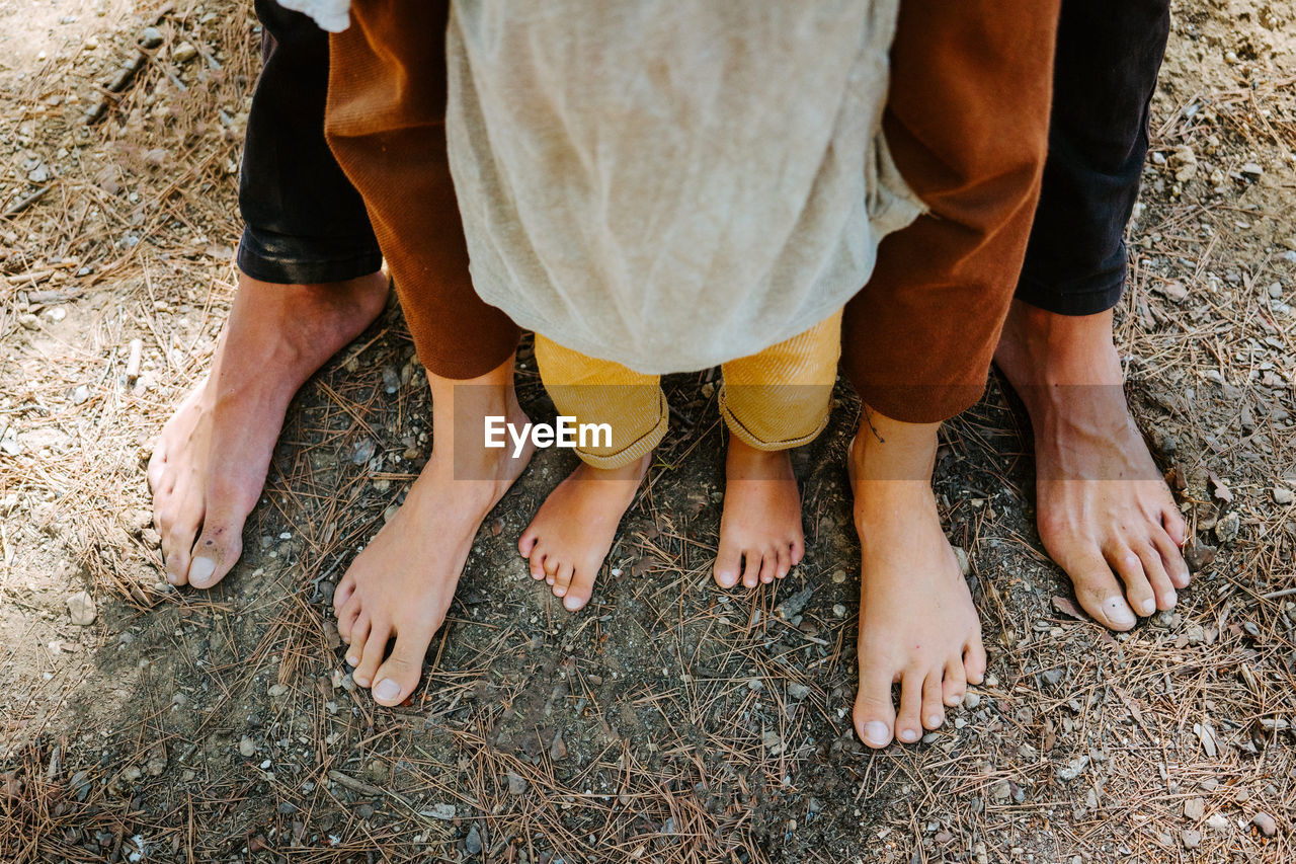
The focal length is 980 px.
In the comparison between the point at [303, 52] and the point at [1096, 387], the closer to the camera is the point at [303, 52].
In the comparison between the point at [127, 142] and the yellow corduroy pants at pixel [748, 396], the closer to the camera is the yellow corduroy pants at pixel [748, 396].
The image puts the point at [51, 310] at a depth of 87.7 cm.
